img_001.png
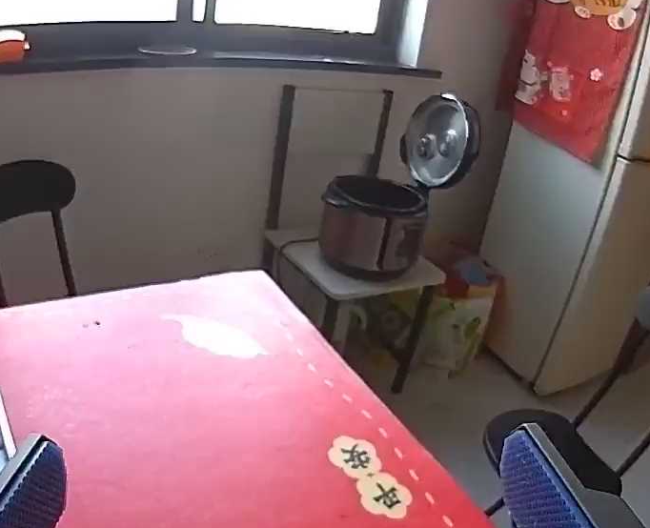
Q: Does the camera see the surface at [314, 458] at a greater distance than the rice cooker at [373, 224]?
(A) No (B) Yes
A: (A)
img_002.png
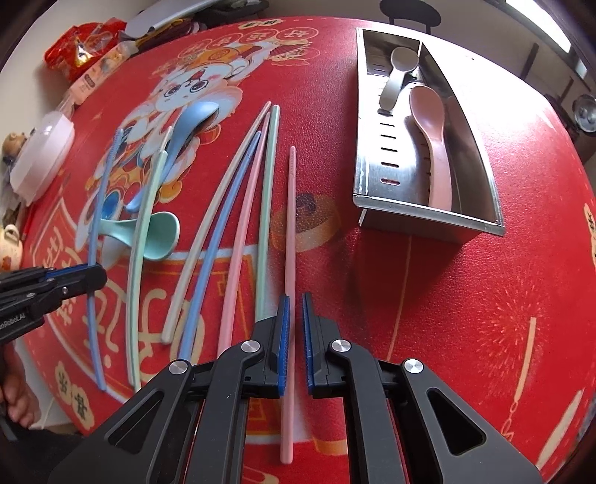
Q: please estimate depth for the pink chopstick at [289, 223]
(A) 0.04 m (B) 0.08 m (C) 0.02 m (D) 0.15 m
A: (D)
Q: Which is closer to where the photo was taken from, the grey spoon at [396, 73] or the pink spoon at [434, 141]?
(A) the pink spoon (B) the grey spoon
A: (A)
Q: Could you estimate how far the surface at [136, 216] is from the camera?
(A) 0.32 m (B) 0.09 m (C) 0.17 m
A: (C)
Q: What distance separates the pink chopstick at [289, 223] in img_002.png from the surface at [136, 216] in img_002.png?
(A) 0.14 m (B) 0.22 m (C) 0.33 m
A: (A)
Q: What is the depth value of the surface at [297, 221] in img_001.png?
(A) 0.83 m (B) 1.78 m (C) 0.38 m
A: (B)
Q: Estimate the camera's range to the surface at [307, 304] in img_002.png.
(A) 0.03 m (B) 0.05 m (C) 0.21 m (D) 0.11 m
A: (D)
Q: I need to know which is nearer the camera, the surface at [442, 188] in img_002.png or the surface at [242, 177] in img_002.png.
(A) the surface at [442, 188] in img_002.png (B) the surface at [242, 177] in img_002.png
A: (A)
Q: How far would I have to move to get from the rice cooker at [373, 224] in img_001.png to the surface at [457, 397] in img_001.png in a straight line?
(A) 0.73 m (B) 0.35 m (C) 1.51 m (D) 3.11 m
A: (A)
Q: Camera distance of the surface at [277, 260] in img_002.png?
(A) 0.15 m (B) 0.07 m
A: (A)
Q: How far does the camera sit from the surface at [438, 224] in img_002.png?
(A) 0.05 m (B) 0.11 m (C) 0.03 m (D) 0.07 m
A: (B)
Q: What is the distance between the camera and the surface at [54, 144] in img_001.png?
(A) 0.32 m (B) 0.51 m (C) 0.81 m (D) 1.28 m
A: (D)
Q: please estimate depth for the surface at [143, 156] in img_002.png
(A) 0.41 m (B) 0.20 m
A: (B)
